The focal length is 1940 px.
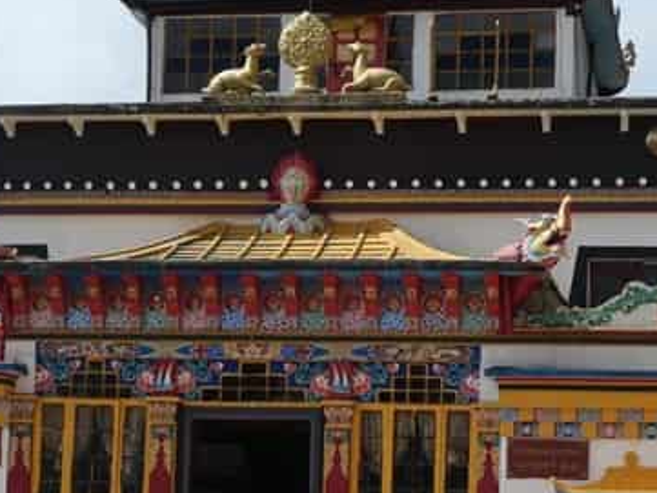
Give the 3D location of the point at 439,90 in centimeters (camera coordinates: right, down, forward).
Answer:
(183, -258, 3206)

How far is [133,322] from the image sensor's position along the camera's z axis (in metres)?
26.7

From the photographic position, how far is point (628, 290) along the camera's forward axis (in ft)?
83.5

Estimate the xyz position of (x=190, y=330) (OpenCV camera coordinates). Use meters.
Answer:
(-1.88, 1.14, 26.53)

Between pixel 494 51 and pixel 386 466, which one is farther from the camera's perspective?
pixel 494 51

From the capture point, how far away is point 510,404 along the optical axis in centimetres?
2521

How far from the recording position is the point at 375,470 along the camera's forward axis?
84.5ft

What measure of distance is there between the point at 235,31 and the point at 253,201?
3.73 m

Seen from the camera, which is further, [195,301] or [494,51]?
[494,51]

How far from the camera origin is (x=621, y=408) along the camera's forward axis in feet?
81.3

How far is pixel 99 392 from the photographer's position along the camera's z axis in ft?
87.6

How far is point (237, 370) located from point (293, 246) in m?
2.15

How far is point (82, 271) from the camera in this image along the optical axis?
26469mm

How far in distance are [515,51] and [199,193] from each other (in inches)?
227

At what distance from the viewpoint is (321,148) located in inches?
1219

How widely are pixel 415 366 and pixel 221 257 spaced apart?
3087 mm

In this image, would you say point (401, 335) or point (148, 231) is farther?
point (148, 231)

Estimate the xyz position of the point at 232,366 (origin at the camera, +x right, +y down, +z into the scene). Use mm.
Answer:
(-1309, 1631, 26393)

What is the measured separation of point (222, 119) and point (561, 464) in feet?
29.4

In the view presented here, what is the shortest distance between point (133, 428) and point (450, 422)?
436 centimetres

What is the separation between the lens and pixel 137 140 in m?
31.5
